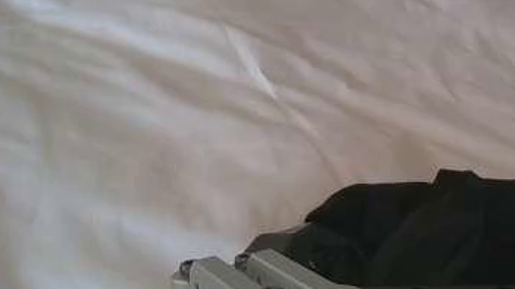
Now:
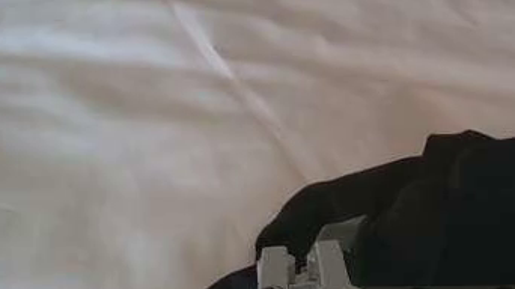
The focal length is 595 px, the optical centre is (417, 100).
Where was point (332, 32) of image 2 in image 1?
[351, 80]
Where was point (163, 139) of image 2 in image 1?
[226, 129]
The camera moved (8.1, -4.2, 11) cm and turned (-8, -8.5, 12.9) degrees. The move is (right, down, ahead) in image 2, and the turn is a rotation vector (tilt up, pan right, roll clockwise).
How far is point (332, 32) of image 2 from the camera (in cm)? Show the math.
Same point in image 1: (351, 80)
Lens distortion: small
Without the rotation = (351, 80) rotated by (8, 8.5, -12.9) degrees = (426, 2)
Shift in x = 426 - 332 = 94 px
Pixels from centre = 426 - 417 = 9 px
Depth = (focal length * move right - pixels from centre * move ahead) / shift = (595 * 8.1 - 9 * 11) / 94 = (4819.5 - 99) / 94 = 4720.5 / 94 = 50.2 cm
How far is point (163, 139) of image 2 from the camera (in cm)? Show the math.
Same point in image 1: (226, 129)
Lens distortion: small
Without the rotation = (226, 129) rotated by (8, 8.5, -12.9) degrees = (321, 78)
Shift in x = 321 - 163 = 158 px
Pixels from centre = 321 - 417 = -96 px
Depth = (focal length * move right - pixels from centre * move ahead) / shift = (595 * 8.1 - (-96) * 11) / 158 = (4819.5 - (-1056)) / 158 = 5875.5 / 158 = 37.2 cm
